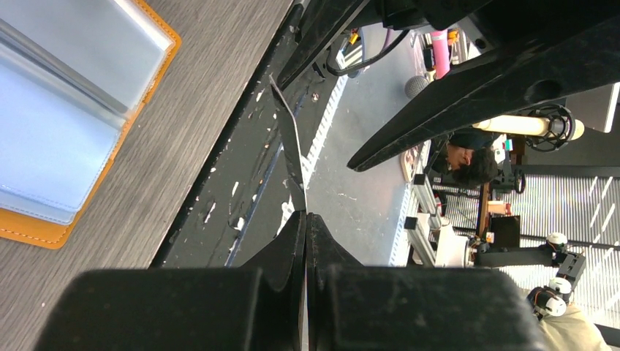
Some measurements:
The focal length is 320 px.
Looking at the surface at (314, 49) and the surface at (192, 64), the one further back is the surface at (192, 64).
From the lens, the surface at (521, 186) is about 3.212 m away.
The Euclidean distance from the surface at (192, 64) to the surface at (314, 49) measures 0.155 m.
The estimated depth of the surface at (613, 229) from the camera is 3.110 m.
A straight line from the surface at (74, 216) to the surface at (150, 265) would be 0.067 m long.
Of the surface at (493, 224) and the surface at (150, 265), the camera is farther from the surface at (493, 224).
